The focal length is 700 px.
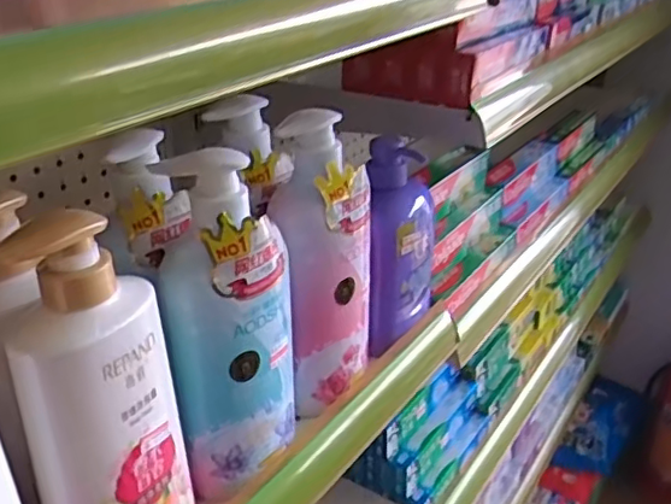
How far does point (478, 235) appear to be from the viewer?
82.5 centimetres

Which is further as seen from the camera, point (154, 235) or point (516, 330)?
point (516, 330)

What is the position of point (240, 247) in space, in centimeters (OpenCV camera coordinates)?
(-5.5, -0.2, 40.5)

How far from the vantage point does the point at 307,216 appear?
484 millimetres

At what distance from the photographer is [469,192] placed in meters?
0.82

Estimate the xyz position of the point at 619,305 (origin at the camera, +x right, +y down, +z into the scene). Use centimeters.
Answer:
(79.4, 15.0, 196.1)

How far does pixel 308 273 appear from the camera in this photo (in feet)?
1.62

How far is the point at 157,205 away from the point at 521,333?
2.689 feet

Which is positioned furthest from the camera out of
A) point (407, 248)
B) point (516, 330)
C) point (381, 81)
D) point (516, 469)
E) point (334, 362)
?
point (516, 469)

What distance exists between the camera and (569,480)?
1795 mm

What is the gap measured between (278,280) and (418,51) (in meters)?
0.30

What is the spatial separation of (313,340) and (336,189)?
11.4cm

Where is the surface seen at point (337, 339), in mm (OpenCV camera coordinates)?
(2, 66, 529)

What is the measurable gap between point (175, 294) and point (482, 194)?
20.33 inches

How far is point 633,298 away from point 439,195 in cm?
136.5

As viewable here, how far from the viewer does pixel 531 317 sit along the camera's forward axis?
1.17 metres

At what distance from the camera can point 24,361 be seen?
0.33 metres

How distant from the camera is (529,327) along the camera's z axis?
1.16 m

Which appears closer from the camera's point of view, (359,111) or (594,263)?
(359,111)

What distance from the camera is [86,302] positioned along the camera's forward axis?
0.34 m

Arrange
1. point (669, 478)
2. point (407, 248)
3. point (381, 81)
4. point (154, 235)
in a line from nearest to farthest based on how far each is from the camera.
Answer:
1. point (154, 235)
2. point (407, 248)
3. point (381, 81)
4. point (669, 478)

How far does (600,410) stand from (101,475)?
1852mm

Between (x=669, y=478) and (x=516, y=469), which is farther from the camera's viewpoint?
(x=669, y=478)
